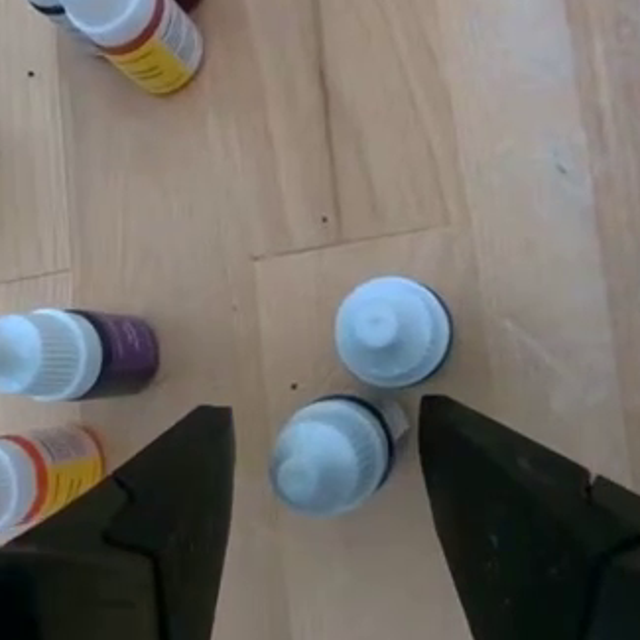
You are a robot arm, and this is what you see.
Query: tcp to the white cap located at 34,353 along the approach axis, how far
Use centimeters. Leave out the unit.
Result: 0.6
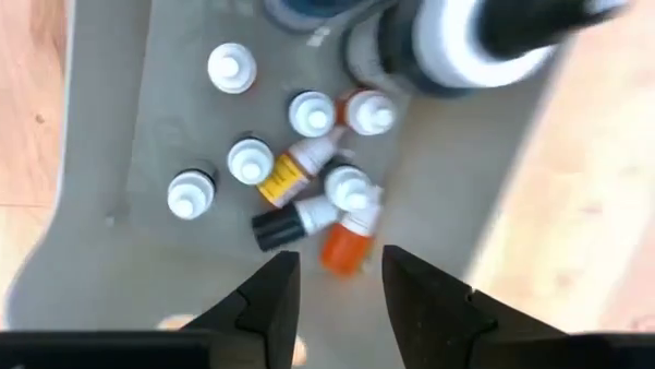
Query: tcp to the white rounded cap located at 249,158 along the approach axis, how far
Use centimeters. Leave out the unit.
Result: 3.5
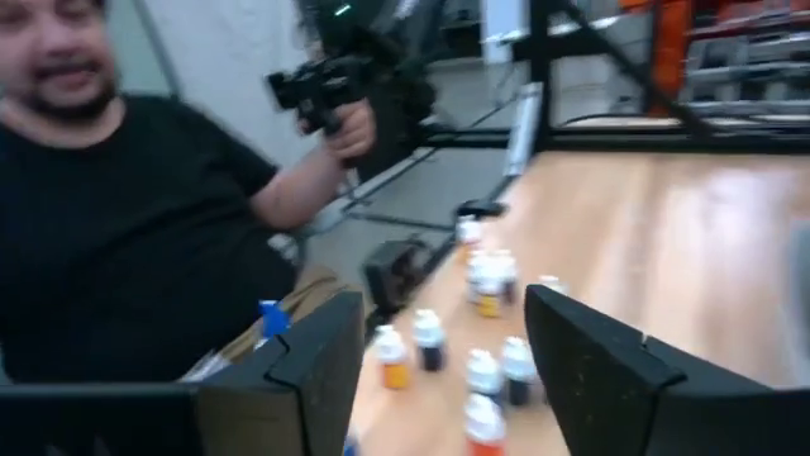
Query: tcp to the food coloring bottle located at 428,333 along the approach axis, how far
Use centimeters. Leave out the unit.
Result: 14.6
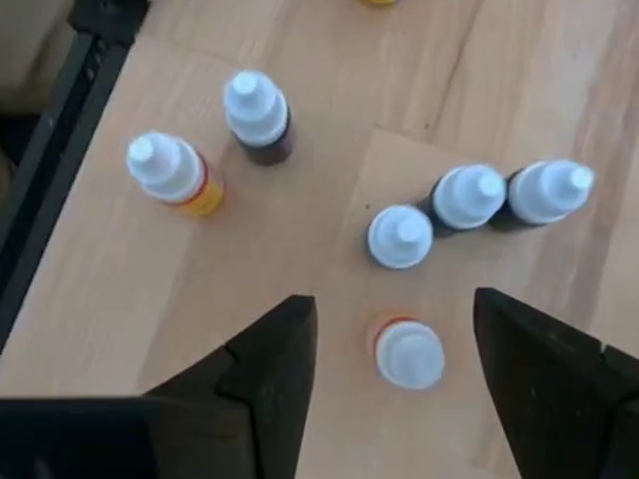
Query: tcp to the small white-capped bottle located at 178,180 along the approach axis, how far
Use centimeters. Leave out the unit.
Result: 2.3
